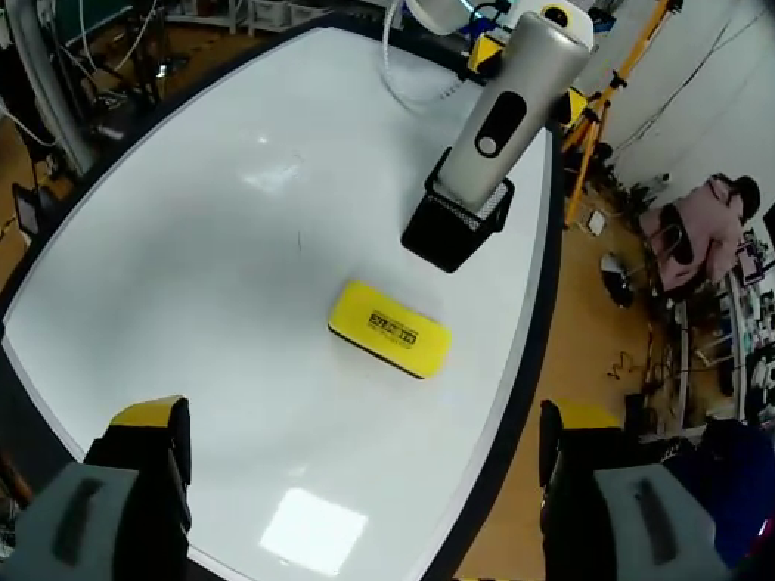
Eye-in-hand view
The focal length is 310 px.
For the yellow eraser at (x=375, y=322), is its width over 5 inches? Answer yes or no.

No

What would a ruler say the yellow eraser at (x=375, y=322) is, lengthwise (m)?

0.109 metres or so.

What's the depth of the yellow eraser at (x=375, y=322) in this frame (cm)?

The yellow eraser at (x=375, y=322) sits about 27.6 centimetres away.

